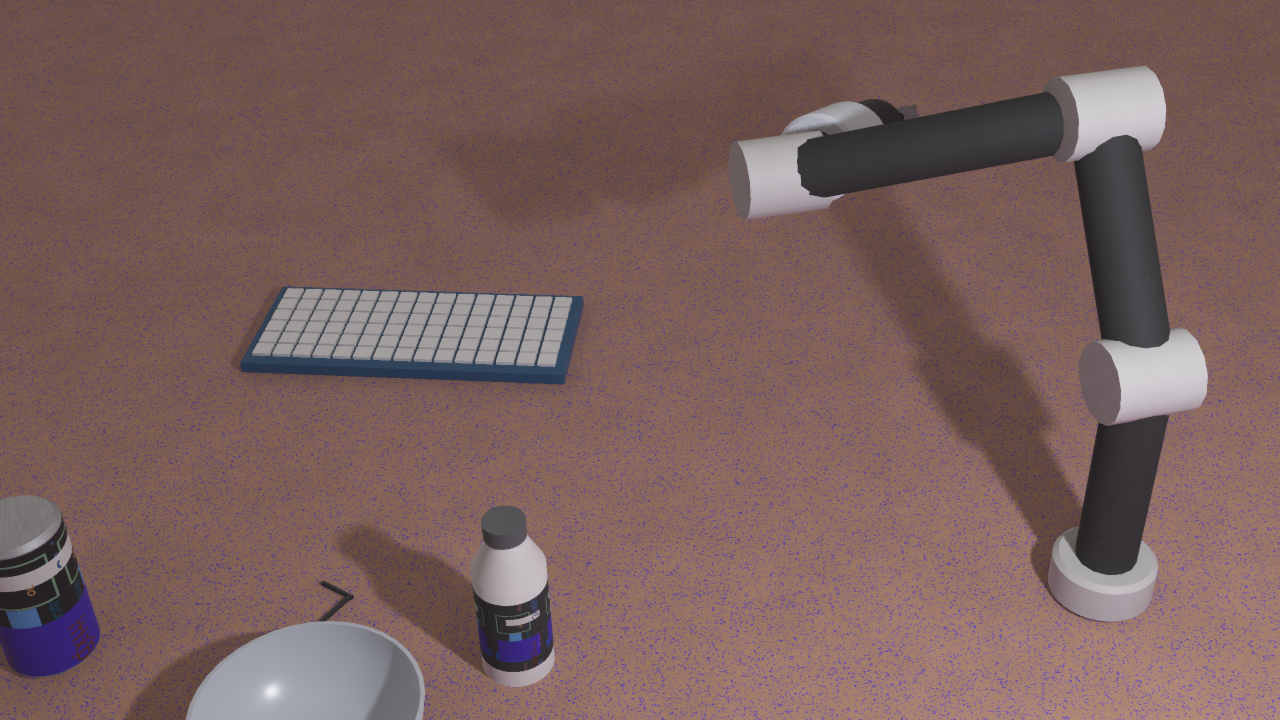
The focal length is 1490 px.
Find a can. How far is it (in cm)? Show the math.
Location: (42, 591)
Opposite edges: (49, 676), (50, 500)
Span in pixels = √((50 − 49)² + (676 − 500)²) = 176 px
True span ≈ 13.1 cm
Distance = focal length × true span / span in pixels = 1490 × 13.1 / 176 = 110.9 cm
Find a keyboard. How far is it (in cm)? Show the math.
Location: (417, 335)
Opposite edges: (259, 328), (574, 340)
Span in pixels = √((574 − 259)² + (340 − 328)²) = 315 px
True span ≈ 29.9 cm
Distance = focal length × true span / span in pixels = 1490 × 29.9 / 315 = 141.4 cm
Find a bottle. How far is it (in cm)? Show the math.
Location: (512, 601)
Opposite edges: (474, 600), (548, 591)
Span in pixels = √((548 − 474)² + (600 − 591)²) = 75 px
True span ≈ 5.1 cm
Distance = focal length × true span / span in pixels = 1490 × 5.1 / 75 = 101.3 cm
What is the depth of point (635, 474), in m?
1.240
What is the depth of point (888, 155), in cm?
103.1
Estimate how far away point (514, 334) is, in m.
1.385
